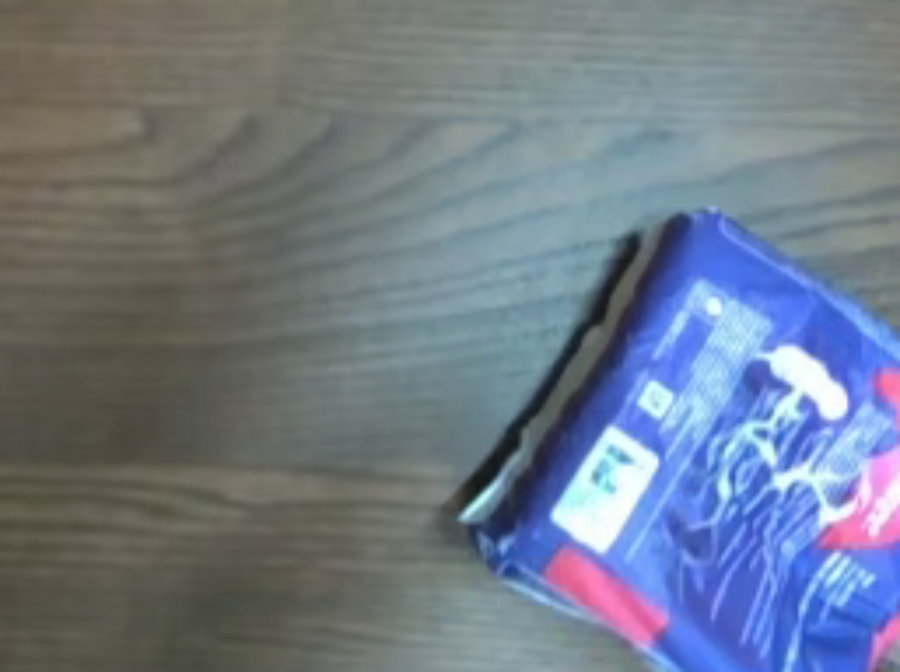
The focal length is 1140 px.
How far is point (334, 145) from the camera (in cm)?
40.5
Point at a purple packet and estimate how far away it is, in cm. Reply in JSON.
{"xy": [733, 491], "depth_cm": 34.0}
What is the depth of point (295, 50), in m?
0.41
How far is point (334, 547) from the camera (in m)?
0.39
